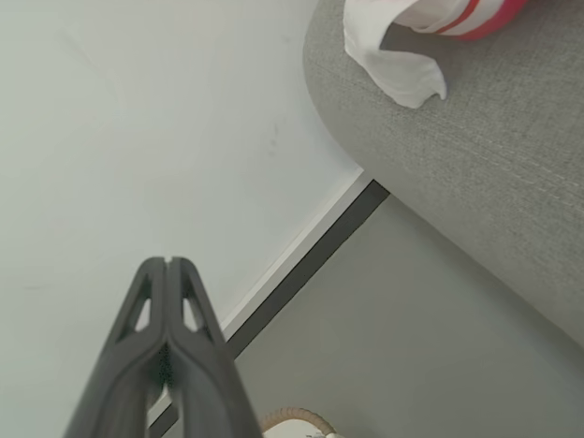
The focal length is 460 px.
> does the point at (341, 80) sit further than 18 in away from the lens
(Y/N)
N
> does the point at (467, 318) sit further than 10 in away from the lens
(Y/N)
Y
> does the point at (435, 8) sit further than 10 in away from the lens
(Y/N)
N
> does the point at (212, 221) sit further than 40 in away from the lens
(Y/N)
N
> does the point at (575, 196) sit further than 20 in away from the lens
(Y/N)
N
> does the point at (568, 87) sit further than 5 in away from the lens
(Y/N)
Y
